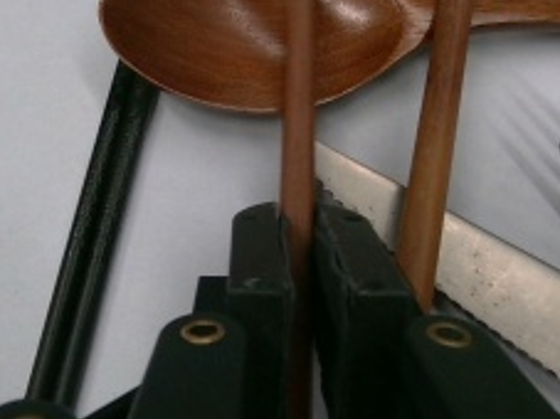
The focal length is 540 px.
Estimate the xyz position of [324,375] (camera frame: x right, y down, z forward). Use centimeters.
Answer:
(0.6, 2.4, 7.9)

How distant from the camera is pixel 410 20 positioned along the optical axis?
117 mm

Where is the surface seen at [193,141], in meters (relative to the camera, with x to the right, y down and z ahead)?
(-0.019, -0.015, 0.119)

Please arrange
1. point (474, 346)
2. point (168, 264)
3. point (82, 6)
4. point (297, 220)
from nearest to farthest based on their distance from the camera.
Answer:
1. point (474, 346)
2. point (297, 220)
3. point (168, 264)
4. point (82, 6)

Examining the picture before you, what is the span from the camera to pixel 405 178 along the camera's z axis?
0.119m

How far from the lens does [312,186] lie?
0.302 feet

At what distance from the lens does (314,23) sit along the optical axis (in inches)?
4.46

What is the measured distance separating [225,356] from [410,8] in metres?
0.090

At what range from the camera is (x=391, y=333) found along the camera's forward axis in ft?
0.224

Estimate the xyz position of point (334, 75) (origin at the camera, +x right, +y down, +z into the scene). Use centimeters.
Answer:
(1.1, -2.9, 11.6)

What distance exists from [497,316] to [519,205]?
0.026 metres

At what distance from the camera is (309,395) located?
0.267ft

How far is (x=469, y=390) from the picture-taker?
0.184 feet

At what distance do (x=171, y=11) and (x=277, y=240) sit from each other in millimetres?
61

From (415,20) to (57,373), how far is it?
10.3 centimetres

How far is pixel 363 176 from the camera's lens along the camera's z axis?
112 millimetres

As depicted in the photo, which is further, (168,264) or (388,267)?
(168,264)

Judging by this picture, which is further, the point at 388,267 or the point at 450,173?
the point at 450,173

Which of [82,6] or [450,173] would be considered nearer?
[450,173]

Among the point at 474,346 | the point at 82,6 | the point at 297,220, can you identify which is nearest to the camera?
the point at 474,346

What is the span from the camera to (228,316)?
0.226 feet

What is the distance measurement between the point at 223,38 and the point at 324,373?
73 millimetres
